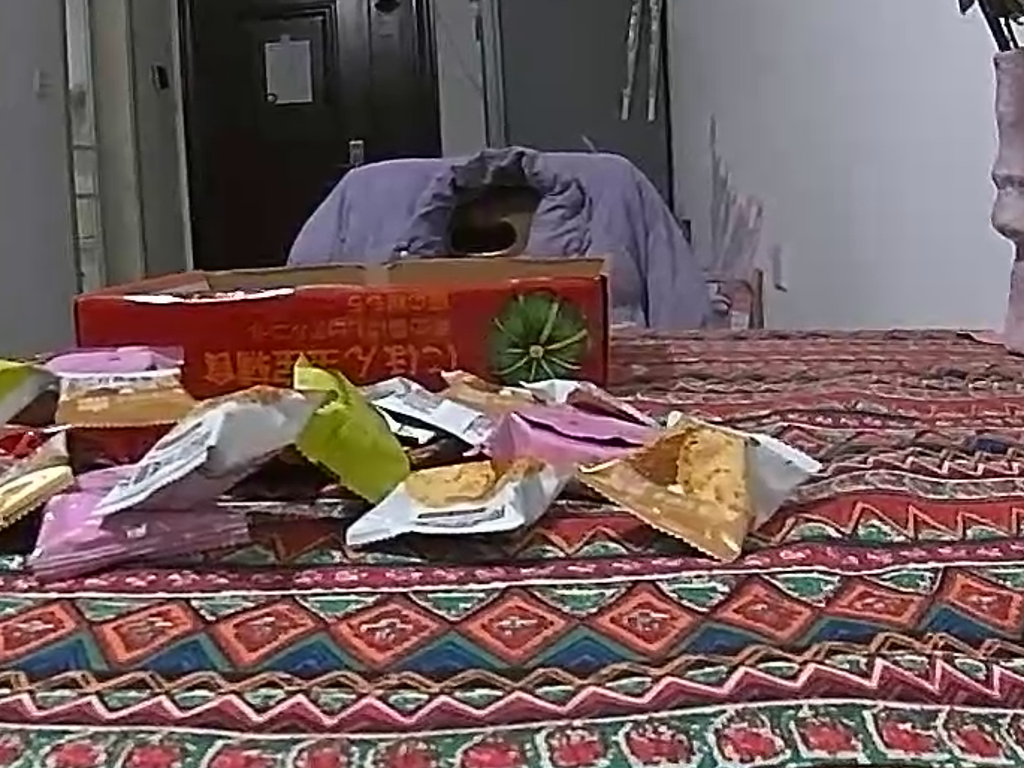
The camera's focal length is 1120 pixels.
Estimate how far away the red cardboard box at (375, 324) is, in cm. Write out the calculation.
Actual size ≈ 31.6 cm
Edge pixels: (77, 334), (606, 318)
Apparent size = sqrt((606 - 77)^2 + (334 - 318)^2) = 529 px
Depth = focal length * actual size / apparent size = 1120 * 31.6 / 529 = 66.9 cm
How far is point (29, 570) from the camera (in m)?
0.383
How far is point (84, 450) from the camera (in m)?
0.456
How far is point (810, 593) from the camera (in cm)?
31.7
